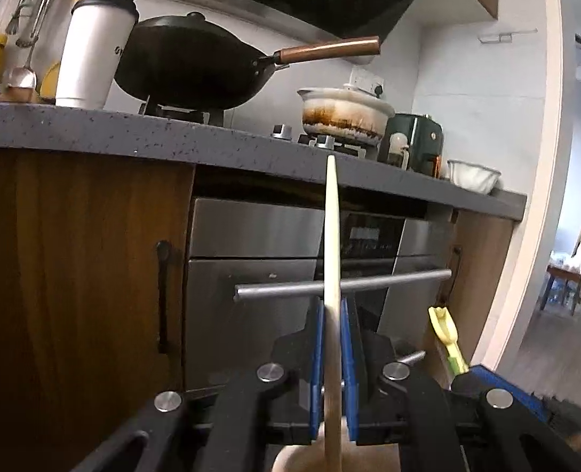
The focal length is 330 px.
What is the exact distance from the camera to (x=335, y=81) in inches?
42.64

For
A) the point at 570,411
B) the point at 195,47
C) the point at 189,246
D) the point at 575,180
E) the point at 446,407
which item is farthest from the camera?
the point at 575,180

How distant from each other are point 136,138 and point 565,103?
1.252m

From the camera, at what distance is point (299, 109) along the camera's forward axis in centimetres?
104.7

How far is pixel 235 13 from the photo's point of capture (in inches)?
32.56

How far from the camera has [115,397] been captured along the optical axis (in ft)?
1.237

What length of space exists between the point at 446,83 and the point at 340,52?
0.966 metres

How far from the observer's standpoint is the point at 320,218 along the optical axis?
1.608 ft

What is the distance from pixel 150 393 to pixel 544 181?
1186 mm

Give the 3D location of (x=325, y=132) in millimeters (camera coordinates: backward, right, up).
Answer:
(-771, 83, 253)

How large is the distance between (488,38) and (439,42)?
251mm

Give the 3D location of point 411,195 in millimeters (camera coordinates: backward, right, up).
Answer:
(-546, 211, 72)

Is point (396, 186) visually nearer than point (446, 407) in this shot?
No

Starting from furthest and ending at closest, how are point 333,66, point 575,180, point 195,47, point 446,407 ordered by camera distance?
point 575,180 → point 333,66 → point 195,47 → point 446,407

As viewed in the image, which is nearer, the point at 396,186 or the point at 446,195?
the point at 396,186

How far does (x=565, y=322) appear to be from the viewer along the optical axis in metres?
1.996

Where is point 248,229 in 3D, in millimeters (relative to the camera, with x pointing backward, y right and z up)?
(-431, -56, 9)

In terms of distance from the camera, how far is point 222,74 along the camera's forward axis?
0.513 metres

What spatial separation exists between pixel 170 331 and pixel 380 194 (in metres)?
0.438

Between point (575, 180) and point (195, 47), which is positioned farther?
point (575, 180)

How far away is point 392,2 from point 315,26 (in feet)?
0.958

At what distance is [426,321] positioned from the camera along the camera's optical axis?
2.438 ft

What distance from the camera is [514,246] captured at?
3.045 feet
